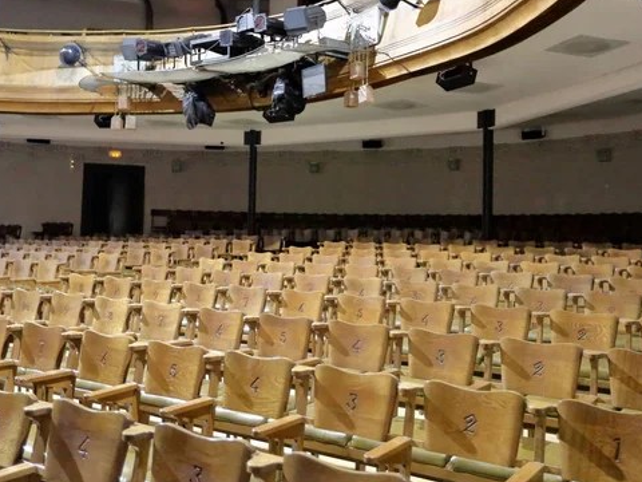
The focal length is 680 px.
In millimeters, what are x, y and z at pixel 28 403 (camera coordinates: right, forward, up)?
(-1085, 2545, -603)

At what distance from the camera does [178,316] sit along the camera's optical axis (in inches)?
174

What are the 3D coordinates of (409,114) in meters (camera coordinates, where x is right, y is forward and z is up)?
(1.38, 10.51, 1.96)

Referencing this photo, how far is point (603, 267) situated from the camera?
19.4 ft

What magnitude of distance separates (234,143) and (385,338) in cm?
951

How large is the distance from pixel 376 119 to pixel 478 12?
4.71 metres

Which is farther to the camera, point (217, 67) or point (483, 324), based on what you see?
point (217, 67)

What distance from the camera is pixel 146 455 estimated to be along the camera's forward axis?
2323 millimetres

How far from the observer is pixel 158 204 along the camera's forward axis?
15.6 m

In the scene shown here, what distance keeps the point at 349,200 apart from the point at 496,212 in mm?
3267

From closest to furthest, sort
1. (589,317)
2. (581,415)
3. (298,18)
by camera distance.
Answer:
(581,415) → (589,317) → (298,18)

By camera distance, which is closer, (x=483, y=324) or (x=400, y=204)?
(x=483, y=324)

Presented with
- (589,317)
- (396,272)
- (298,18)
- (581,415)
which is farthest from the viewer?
(298,18)

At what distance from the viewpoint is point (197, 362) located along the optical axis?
3250mm

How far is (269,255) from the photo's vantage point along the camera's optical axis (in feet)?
25.3

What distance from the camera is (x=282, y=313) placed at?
5.04 m

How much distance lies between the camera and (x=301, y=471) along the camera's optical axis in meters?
1.91

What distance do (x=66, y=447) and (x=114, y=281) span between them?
12.0 ft

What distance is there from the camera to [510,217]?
12467 mm

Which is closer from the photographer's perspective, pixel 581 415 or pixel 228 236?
pixel 581 415

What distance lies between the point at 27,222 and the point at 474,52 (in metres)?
11.7

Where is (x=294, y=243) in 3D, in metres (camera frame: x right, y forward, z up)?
(-0.50, 13.17, -0.04)

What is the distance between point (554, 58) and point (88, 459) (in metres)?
6.42
